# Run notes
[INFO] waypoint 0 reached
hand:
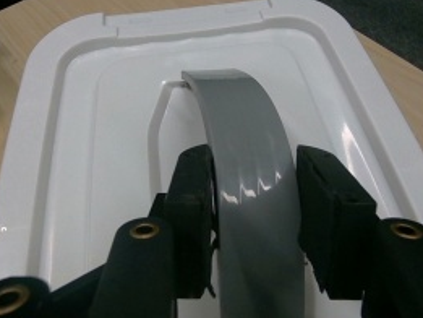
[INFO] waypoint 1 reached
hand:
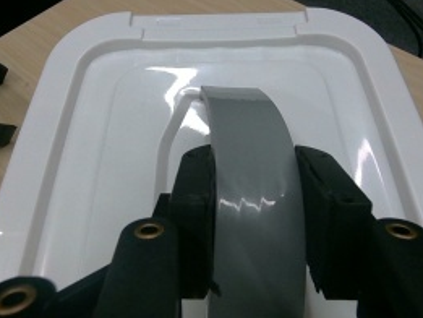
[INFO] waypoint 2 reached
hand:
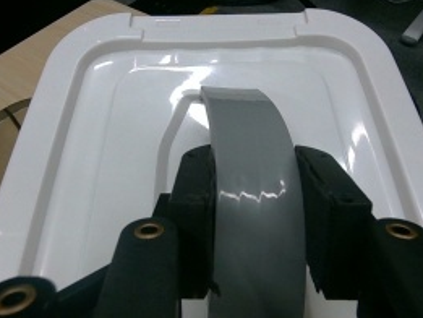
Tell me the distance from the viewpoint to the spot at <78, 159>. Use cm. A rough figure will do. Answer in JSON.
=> {"result_cm": 18}
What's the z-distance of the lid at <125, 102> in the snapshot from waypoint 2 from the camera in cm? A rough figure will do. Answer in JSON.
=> {"result_cm": 20}
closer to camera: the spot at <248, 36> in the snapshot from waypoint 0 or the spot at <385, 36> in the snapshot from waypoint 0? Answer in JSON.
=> {"result": "spot at <248, 36> in the snapshot from waypoint 0"}
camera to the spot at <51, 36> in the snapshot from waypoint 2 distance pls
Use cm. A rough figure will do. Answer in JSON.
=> {"result_cm": 52}
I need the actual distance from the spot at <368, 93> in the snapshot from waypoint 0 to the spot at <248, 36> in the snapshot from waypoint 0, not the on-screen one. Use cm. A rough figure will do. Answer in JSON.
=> {"result_cm": 12}
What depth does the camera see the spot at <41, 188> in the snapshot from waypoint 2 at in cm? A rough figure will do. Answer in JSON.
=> {"result_cm": 17}
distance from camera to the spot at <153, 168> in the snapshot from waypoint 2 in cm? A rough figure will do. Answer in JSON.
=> {"result_cm": 18}
